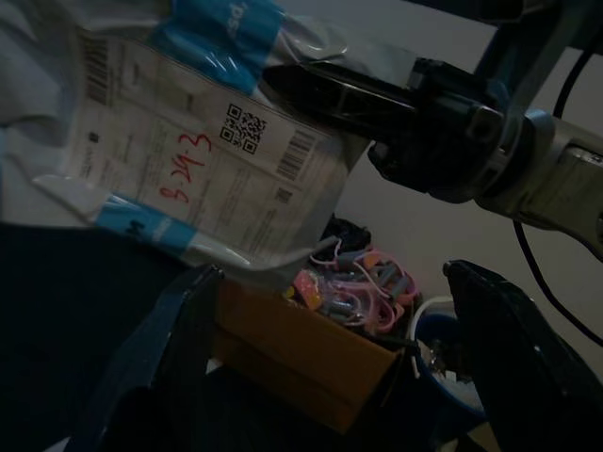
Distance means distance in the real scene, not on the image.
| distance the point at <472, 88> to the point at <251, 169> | 11.4 cm |
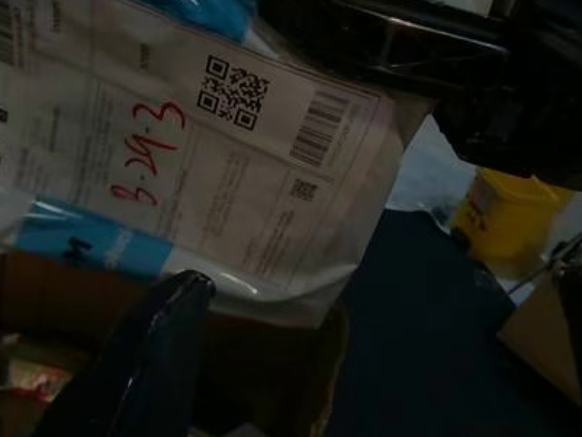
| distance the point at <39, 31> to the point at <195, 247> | 8.5 cm |
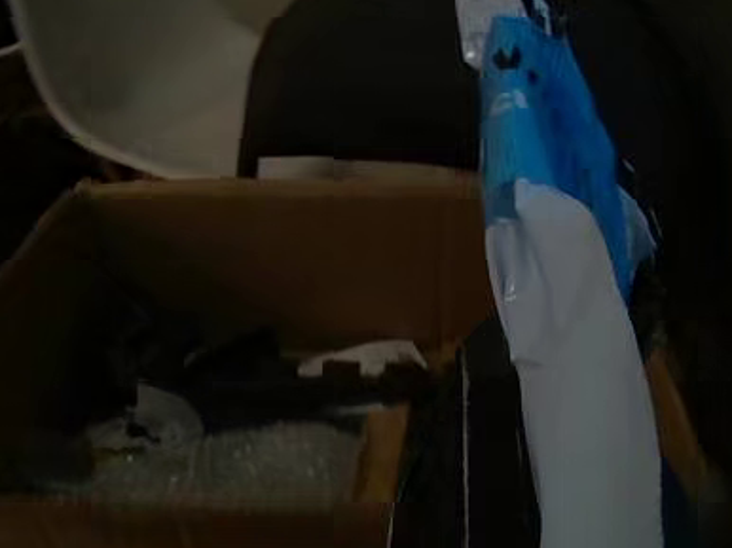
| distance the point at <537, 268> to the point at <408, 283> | 56.1 cm |
